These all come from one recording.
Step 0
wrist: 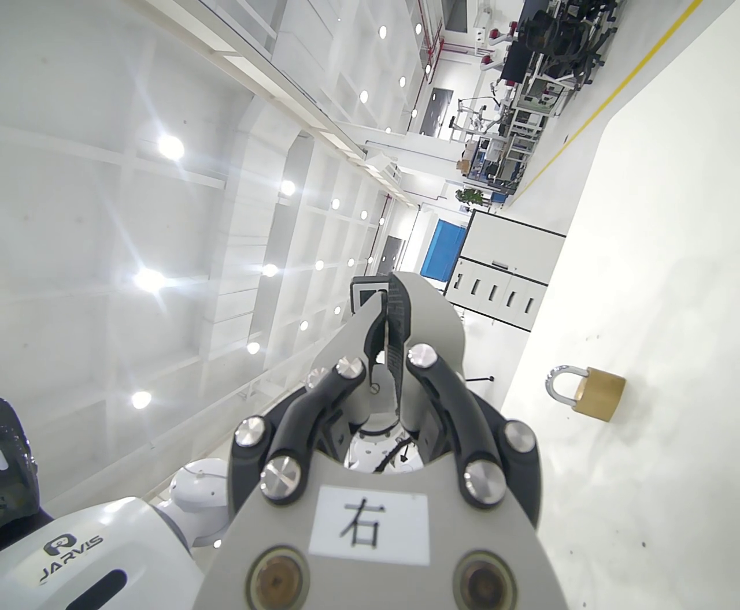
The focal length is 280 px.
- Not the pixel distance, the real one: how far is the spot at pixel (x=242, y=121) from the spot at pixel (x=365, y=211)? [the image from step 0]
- About 3.37m.
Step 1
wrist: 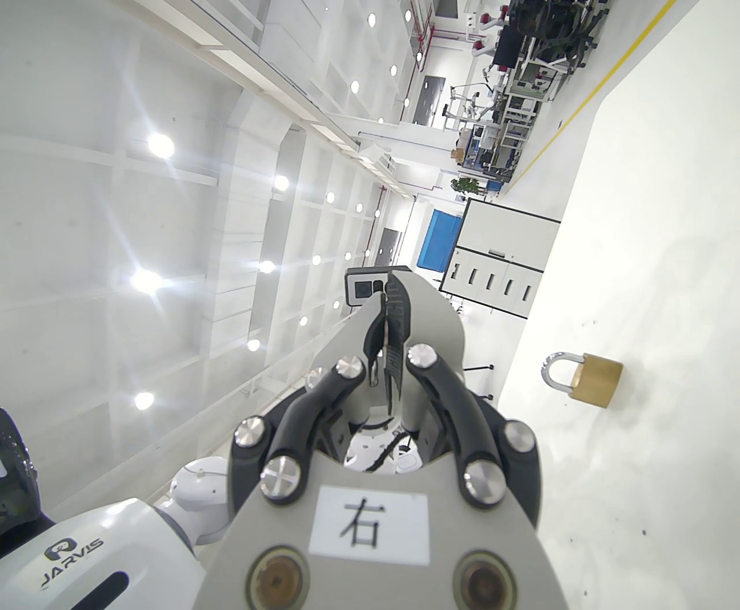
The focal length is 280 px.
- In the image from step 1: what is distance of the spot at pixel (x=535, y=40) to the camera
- About 3.43m.
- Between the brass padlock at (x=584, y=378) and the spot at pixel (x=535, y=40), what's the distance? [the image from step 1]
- About 5.06m.
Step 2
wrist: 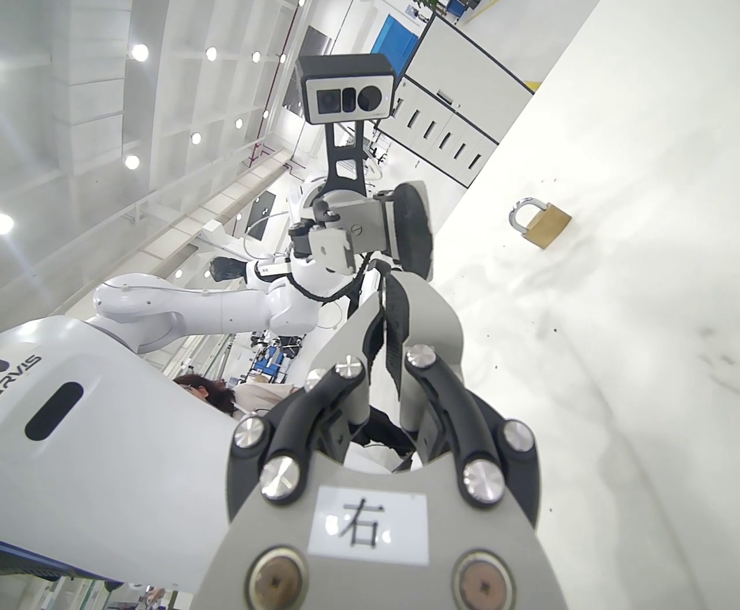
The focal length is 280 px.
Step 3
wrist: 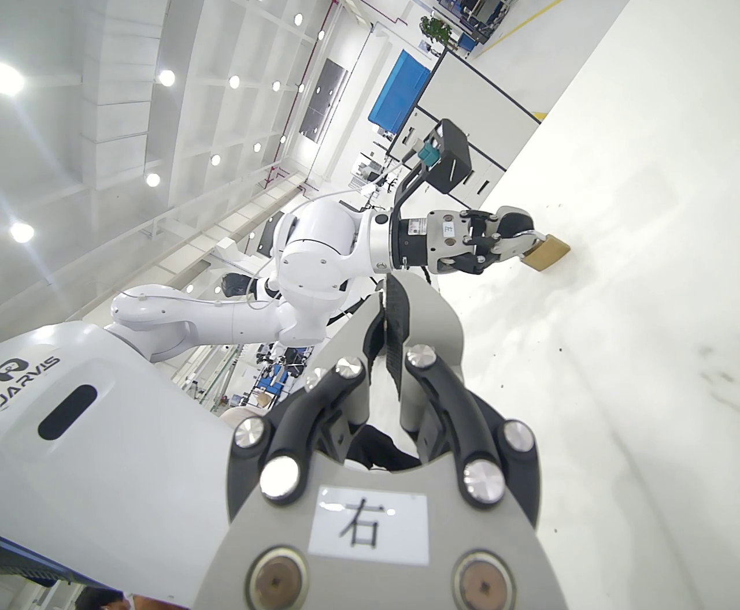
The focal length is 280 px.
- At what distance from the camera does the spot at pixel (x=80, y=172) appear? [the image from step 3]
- About 2.70m.
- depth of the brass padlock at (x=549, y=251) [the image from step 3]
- About 0.31m.
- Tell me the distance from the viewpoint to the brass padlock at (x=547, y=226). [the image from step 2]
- About 0.29m.
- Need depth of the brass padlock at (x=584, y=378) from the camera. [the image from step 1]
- About 0.24m.
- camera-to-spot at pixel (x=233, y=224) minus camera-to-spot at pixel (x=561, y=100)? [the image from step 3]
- About 4.87m.
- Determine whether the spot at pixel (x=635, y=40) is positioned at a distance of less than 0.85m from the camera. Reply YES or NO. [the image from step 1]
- NO.
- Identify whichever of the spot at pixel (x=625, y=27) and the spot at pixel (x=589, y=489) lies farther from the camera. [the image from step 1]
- The spot at pixel (x=625, y=27).
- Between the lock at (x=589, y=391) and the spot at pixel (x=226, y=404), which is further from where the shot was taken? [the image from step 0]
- The spot at pixel (x=226, y=404).
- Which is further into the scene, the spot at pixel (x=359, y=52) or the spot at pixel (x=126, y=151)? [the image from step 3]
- The spot at pixel (x=359, y=52).
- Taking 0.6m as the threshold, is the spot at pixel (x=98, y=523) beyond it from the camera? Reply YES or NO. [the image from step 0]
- NO.
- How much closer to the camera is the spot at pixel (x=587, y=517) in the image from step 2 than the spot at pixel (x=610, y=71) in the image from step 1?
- 2.13m.
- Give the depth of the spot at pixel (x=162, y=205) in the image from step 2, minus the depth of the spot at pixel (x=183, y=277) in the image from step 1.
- 1.14m.
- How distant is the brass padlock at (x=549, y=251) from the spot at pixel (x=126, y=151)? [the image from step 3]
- About 4.44m.
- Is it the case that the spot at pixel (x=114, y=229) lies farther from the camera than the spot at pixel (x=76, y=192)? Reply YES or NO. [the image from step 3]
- YES.
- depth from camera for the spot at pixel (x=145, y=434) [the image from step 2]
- About 0.32m.
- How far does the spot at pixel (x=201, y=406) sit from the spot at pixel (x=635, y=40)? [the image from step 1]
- About 6.16m.
